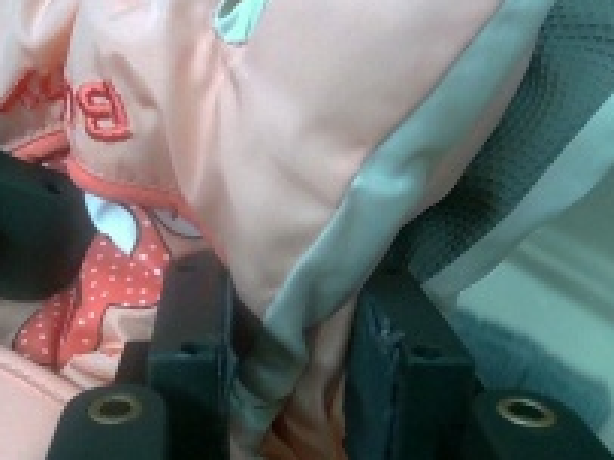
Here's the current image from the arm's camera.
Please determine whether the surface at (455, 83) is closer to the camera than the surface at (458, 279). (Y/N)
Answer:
Y
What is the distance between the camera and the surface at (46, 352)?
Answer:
4.1 inches
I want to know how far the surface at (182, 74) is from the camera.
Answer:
3.4 inches
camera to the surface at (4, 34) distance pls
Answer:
3.8 inches
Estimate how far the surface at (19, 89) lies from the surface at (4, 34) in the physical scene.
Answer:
0.3 inches
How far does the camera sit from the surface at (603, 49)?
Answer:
3.6 inches
